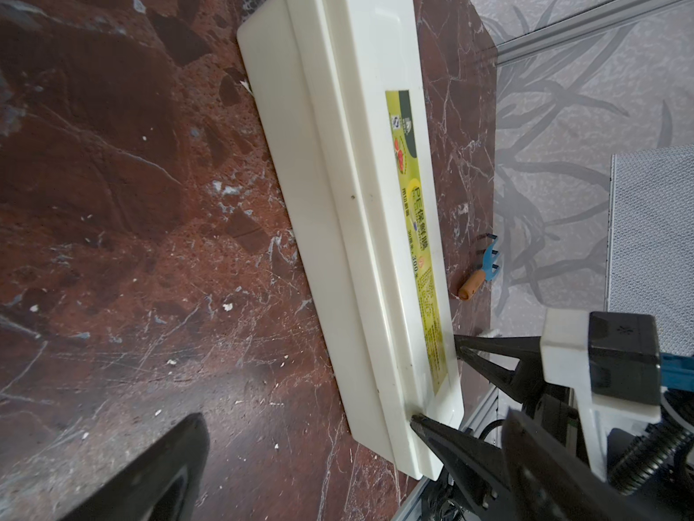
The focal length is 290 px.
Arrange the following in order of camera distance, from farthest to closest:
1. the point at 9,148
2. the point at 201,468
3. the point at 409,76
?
the point at 409,76 → the point at 9,148 → the point at 201,468

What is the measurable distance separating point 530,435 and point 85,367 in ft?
0.612

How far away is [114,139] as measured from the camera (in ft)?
0.487

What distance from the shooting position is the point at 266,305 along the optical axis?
8.61 inches

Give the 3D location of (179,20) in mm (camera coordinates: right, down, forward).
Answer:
(-94, -127, 168)

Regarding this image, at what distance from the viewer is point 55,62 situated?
0.433 feet

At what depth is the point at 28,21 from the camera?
0.411 ft

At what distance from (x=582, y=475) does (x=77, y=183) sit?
8.18 inches

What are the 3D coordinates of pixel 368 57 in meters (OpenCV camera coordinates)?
(0.011, -0.100, 0.155)

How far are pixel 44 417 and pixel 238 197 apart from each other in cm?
13.8

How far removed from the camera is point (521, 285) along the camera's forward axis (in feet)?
2.286

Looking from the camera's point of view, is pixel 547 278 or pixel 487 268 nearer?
pixel 487 268

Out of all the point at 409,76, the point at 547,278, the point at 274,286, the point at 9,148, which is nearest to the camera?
the point at 9,148

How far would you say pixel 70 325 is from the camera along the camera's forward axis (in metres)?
0.139

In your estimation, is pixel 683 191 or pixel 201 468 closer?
pixel 201 468

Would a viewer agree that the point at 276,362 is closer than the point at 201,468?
No

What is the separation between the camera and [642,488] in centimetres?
17.6

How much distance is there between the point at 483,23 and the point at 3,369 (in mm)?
819

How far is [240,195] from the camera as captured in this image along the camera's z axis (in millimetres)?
200

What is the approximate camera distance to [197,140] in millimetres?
178

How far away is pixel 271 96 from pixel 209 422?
199mm

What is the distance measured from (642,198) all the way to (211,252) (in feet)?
2.371

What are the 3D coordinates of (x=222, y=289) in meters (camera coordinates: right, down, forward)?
(-0.081, 0.018, 0.193)
